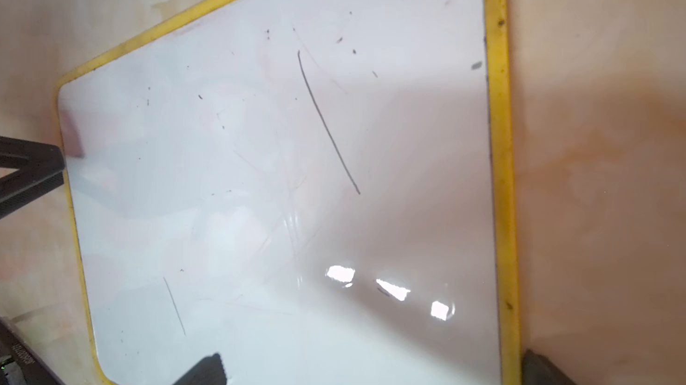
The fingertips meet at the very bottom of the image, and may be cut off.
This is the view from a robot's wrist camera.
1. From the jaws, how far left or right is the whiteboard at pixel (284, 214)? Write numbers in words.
Left: four centimetres.
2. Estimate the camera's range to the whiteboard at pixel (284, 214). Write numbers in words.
Fourteen centimetres.
